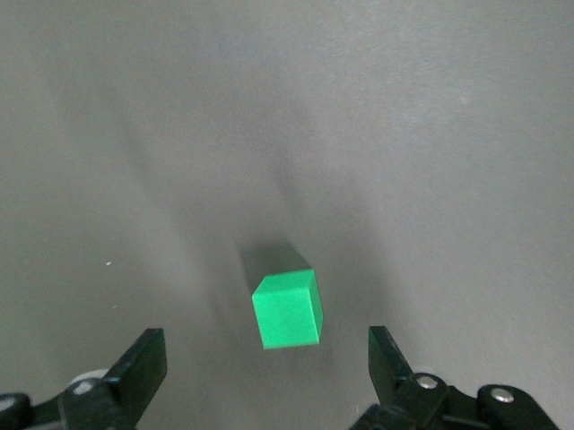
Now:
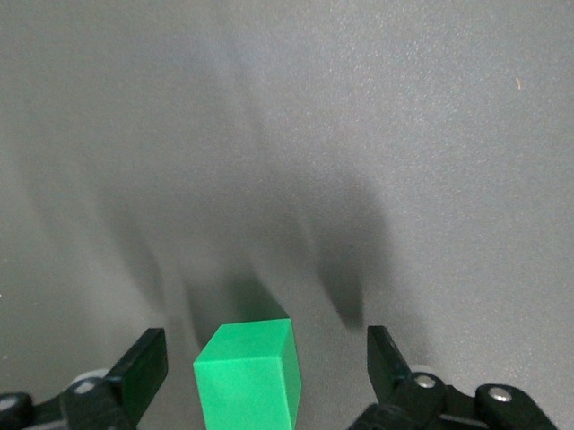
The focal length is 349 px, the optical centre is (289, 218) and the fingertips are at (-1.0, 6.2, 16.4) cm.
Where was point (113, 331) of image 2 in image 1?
[185, 288]
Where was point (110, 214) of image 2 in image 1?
[181, 202]
